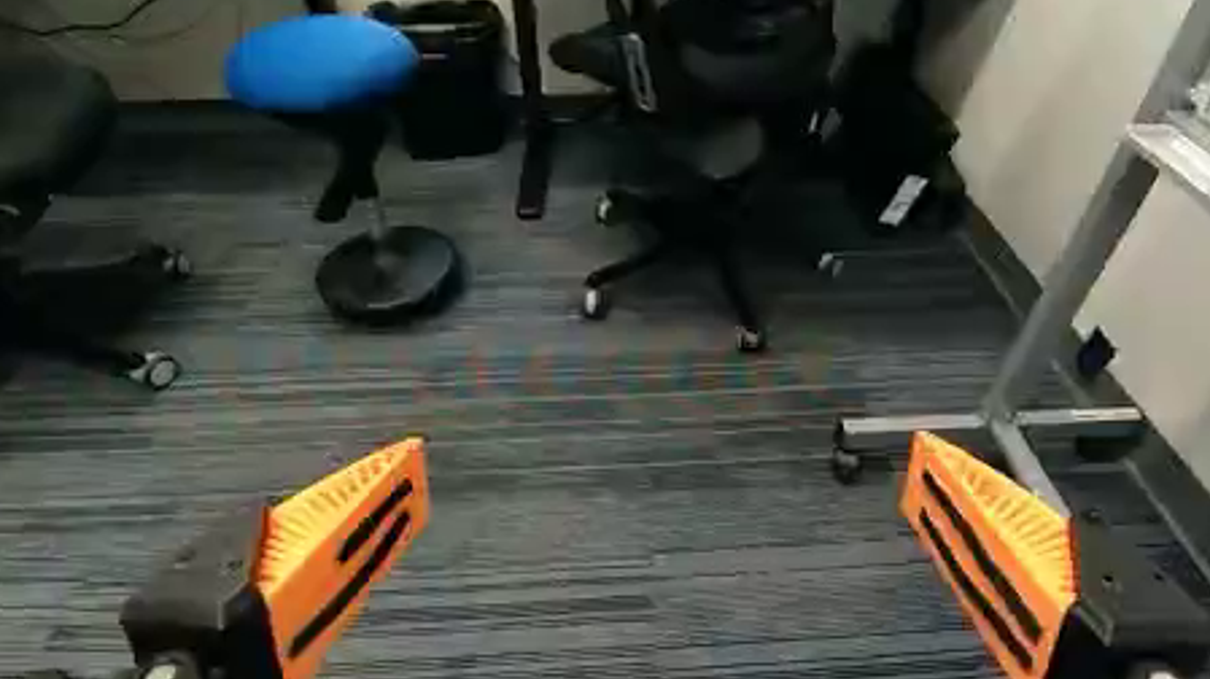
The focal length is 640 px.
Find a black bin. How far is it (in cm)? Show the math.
Position in the image: (451, 111)
Edge pixels: (435, 0), (446, 158)
Span in the image = √((446 - 435)² + (158 - 0)²) = 158 px
Actual span ≈ 45.4 cm
Depth = focal length · actual span / span in the image = 640 · 45.4 / 158 = 183.9 cm
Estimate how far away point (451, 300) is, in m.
1.51
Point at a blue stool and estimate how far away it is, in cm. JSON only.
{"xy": [319, 71], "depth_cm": 106.4}
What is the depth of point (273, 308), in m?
1.48
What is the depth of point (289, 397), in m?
1.28
